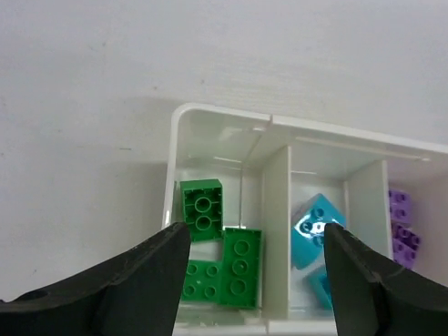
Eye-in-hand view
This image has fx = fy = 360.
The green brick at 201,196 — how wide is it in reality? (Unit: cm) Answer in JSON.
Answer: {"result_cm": 3.1}
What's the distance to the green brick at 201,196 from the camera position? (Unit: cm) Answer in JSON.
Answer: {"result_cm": 28.1}
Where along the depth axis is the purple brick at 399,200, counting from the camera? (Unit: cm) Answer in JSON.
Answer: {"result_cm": 34.6}
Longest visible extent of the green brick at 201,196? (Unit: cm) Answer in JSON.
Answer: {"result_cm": 4.9}
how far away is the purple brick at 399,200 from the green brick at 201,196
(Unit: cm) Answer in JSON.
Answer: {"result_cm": 19.0}
